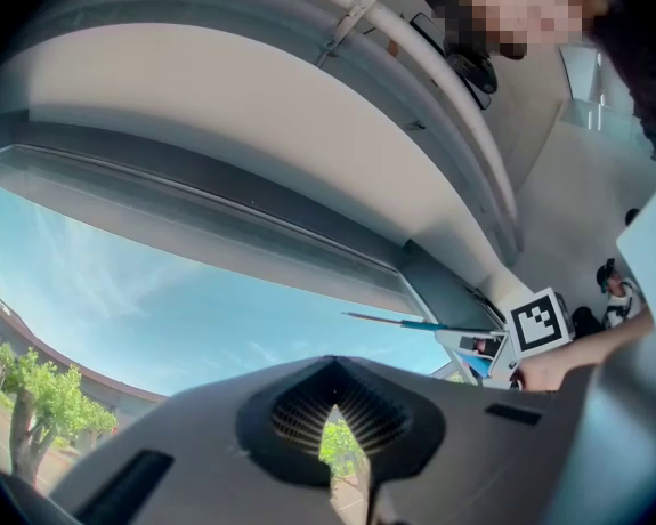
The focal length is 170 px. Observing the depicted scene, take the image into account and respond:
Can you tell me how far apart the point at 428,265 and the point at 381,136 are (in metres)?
0.406

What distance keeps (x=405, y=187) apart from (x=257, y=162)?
0.422m

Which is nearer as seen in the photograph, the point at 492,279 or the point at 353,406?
the point at 353,406

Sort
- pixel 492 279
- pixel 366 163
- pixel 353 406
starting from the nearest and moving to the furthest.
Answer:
pixel 353 406
pixel 366 163
pixel 492 279

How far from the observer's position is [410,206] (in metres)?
0.525

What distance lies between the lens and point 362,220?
0.529m

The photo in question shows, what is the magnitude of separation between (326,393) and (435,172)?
627 mm

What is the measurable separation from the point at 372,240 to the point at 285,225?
28.1 cm

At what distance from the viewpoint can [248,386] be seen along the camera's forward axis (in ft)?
0.210

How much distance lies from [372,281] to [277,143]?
54.8cm

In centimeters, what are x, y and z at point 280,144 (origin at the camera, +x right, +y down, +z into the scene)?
(-11.4, -28.0, 36.1)

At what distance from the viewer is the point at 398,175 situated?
0.457 metres

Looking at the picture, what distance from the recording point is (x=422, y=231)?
0.595m

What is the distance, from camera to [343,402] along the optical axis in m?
0.089

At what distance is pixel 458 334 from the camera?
0.194m

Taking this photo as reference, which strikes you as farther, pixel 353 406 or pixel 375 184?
pixel 375 184

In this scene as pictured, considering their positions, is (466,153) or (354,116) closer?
(354,116)

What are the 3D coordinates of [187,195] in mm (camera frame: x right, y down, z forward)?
(-329, -160, 332)

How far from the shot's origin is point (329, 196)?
464mm

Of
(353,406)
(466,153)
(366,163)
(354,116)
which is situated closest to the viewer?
(353,406)

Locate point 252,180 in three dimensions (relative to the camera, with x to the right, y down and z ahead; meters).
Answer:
(-0.185, -0.202, 0.390)

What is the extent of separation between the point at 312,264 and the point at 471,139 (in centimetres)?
98.8

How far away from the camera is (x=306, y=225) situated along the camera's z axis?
453 millimetres
